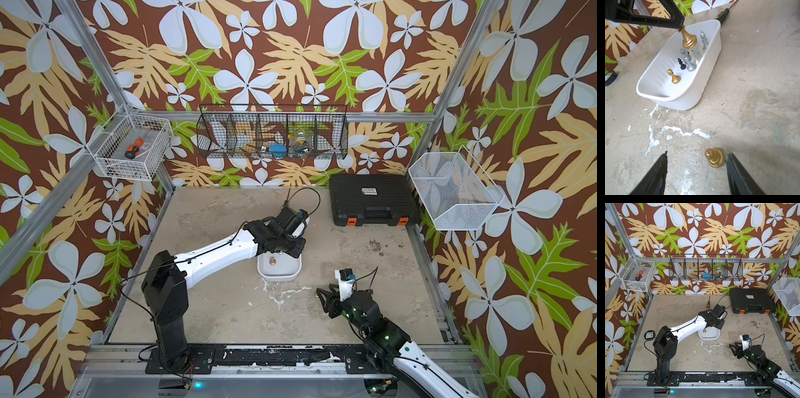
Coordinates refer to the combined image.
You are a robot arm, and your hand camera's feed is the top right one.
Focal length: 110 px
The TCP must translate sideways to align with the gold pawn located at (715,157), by twenty-six millimetres right.
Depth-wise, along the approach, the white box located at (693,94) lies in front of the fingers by one hundred thirty-three millimetres.
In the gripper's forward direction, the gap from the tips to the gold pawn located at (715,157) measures forty-three millimetres.
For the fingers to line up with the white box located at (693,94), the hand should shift eight millimetres left.
